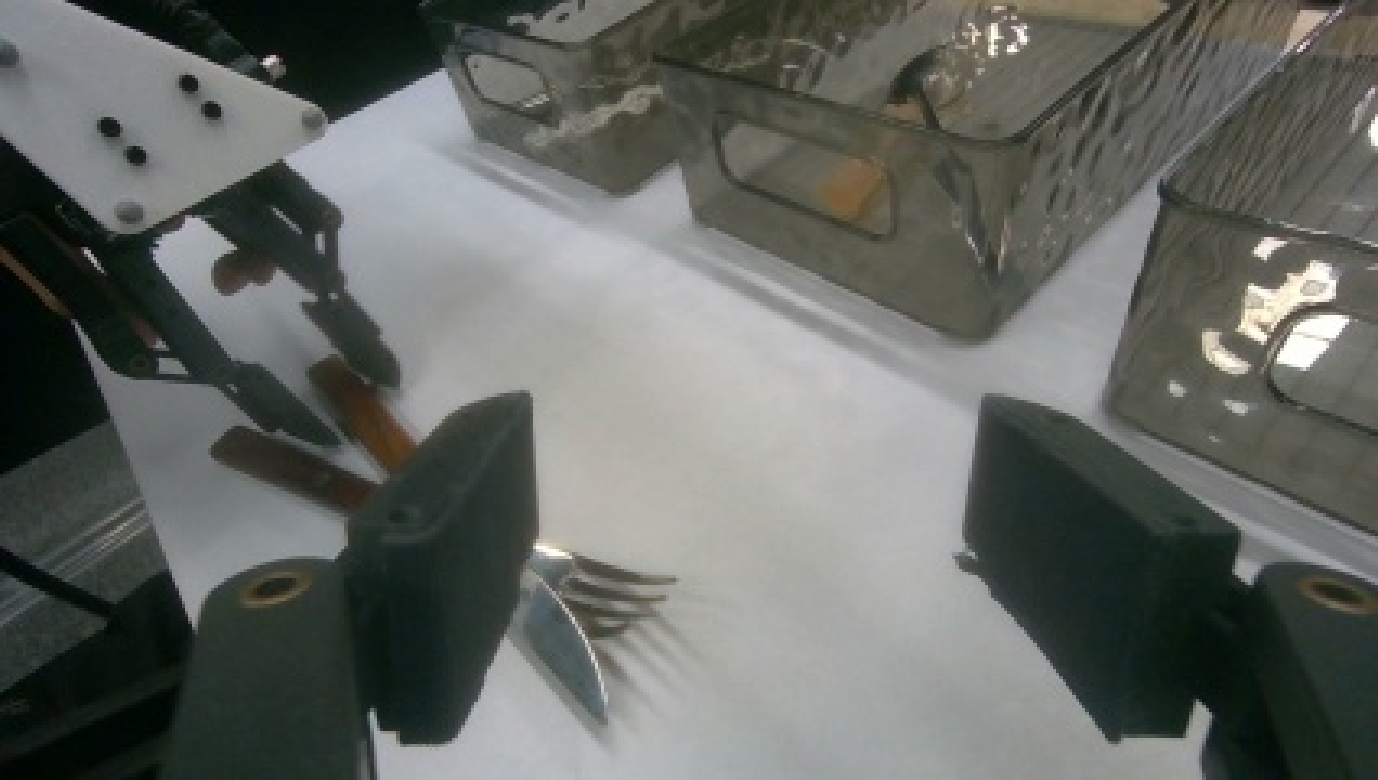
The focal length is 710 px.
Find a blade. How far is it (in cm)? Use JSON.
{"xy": [547, 638], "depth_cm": 19.6}
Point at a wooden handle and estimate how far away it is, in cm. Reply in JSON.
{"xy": [372, 424], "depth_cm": 27.0}
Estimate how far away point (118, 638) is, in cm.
30.2
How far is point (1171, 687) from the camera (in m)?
0.07
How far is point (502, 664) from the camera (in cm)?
19.6
